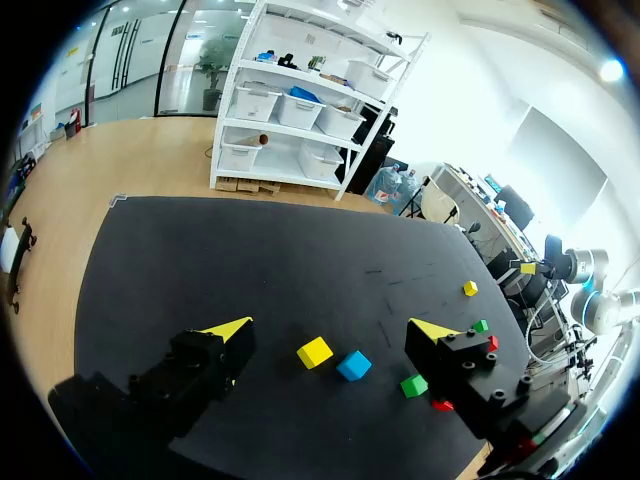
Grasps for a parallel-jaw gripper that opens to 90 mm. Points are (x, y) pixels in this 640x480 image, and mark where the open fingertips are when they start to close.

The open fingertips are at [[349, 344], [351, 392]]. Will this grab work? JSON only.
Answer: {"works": true}

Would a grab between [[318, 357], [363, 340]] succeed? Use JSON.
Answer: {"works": false, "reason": "slips"}

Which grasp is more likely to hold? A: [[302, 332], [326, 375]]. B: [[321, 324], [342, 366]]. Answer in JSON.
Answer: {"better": "A", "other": "misses"}

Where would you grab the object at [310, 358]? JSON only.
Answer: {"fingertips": [[294, 334], [330, 373]]}

